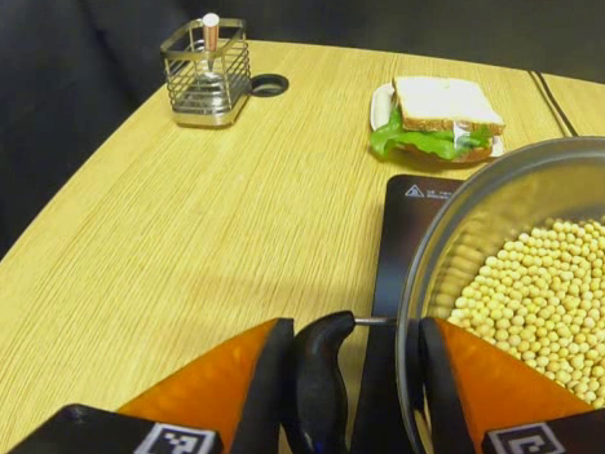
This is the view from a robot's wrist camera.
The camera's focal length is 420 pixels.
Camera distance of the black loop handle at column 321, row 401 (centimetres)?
11.9
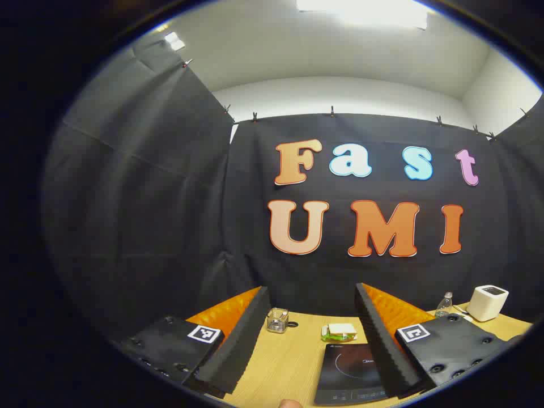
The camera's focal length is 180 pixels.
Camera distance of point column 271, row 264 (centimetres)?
91.5
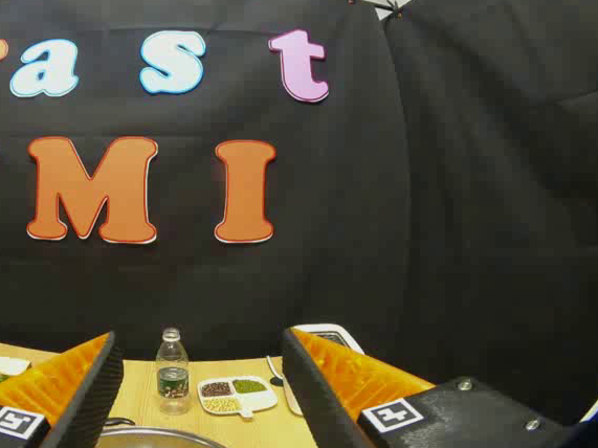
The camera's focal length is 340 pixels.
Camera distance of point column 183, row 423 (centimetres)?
49.3
